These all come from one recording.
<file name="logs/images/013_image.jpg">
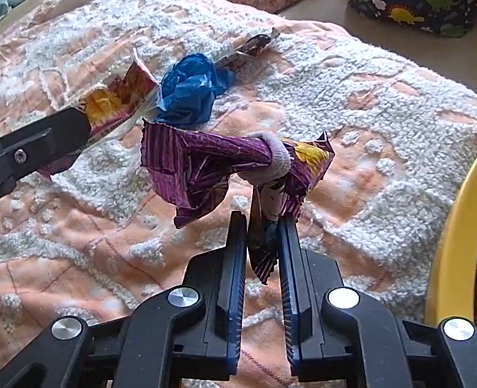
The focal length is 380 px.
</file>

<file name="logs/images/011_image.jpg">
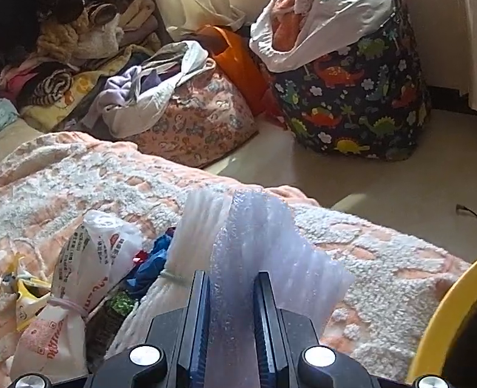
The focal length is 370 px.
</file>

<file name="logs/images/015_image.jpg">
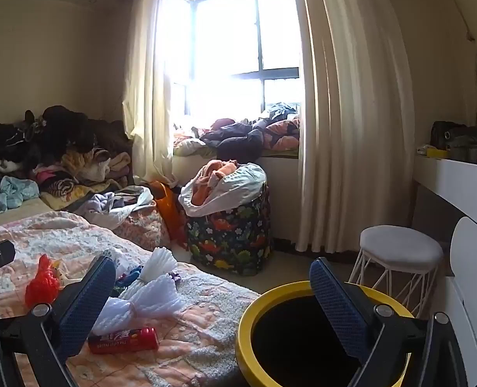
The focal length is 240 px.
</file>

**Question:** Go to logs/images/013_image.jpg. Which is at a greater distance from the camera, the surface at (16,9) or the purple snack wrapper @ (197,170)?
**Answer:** The surface at (16,9).

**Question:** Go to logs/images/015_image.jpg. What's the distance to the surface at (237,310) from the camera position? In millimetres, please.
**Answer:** Approximately 358 millimetres.

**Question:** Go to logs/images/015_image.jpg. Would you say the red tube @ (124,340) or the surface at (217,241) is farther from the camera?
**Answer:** The surface at (217,241).

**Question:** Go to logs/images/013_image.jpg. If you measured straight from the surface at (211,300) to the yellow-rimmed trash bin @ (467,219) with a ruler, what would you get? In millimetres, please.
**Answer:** Approximately 119 millimetres.

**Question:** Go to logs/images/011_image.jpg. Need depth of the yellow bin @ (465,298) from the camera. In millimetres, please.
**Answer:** Approximately 190 millimetres.

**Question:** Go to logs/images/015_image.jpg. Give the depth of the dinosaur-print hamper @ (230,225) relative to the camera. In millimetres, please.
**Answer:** Approximately 1227 millimetres.

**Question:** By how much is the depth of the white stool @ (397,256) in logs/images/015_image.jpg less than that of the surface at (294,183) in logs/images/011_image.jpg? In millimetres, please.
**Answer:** 609 millimetres.

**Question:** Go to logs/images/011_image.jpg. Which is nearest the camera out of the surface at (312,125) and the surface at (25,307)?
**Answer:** The surface at (25,307).

